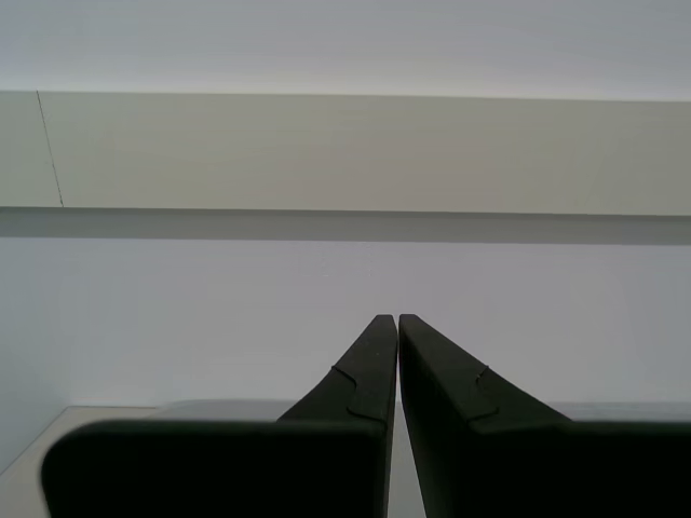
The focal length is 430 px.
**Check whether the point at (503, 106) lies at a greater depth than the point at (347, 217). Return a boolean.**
false

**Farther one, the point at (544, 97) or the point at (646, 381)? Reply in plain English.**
I think the point at (646, 381).

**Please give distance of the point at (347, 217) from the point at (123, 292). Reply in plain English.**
My estimate is 29.7 centimetres.

